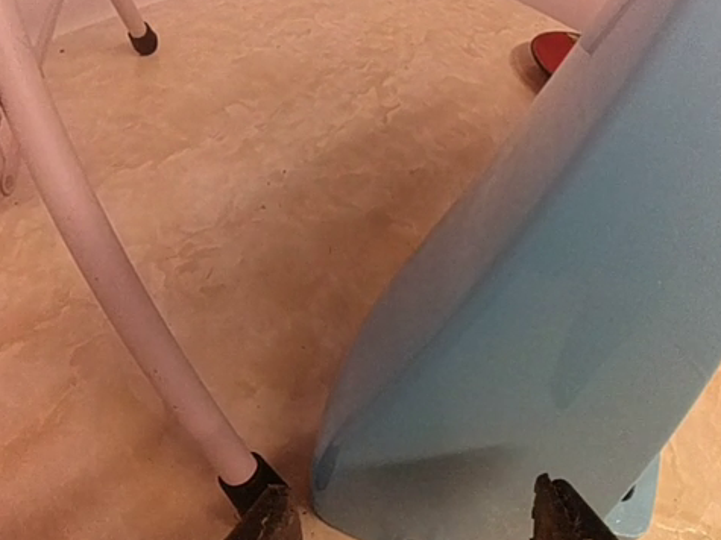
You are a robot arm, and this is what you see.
Depth-wise, of the point at (281, 349) and the metronome @ (607, 257), the nearer is the metronome @ (607, 257).
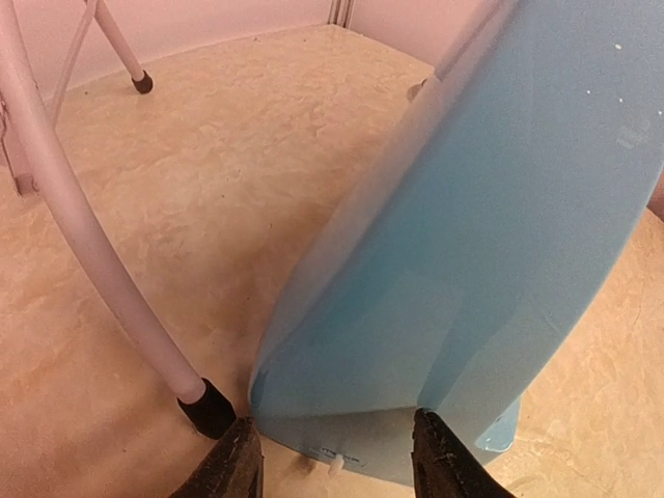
Depth-wise, of the point at (311, 105) and the point at (455, 341), the nearer is the point at (455, 341).
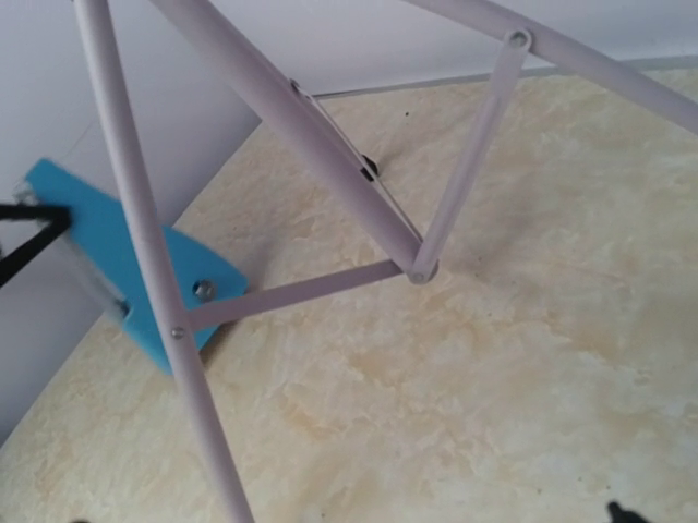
Depth-wise, of the metronome @ (108, 256) and the point at (550, 34), the nearer is the point at (550, 34).
